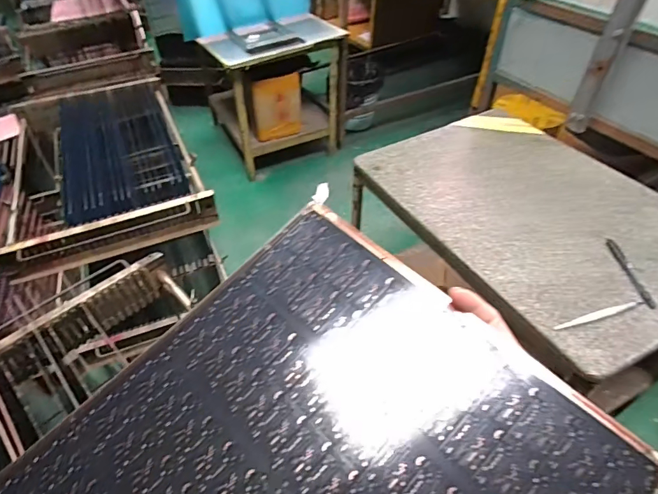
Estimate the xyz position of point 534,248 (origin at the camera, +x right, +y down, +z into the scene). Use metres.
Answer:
(0.341, 0.006, 0.749)

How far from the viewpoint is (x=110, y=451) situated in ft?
0.907

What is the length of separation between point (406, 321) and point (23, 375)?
0.614 meters

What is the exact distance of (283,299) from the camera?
332mm

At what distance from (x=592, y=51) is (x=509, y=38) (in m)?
0.197

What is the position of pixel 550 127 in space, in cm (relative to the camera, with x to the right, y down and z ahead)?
(64.7, -34.7, 134.5)

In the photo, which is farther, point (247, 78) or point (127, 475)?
point (247, 78)

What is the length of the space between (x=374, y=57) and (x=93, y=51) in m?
1.568

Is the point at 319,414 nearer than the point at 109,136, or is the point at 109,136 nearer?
the point at 319,414

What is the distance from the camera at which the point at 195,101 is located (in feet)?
7.131

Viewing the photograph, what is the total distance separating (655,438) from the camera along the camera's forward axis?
3.545ft

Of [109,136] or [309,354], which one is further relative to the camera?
[109,136]

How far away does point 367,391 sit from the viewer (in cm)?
29.5

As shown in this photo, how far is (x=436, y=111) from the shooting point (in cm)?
216.3

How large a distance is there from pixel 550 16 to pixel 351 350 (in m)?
0.903

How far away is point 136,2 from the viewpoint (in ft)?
4.621

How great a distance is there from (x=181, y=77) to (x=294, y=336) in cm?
216.3

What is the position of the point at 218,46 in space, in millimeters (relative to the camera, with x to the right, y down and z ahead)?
(-404, -718, 1526)

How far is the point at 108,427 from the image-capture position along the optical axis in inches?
11.24

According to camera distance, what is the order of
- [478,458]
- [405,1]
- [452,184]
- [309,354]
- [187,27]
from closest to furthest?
[478,458] → [309,354] → [452,184] → [187,27] → [405,1]

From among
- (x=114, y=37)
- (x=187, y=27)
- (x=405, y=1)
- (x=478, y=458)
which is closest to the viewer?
(x=478, y=458)

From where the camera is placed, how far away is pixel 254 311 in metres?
0.330

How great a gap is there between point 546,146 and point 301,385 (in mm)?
891
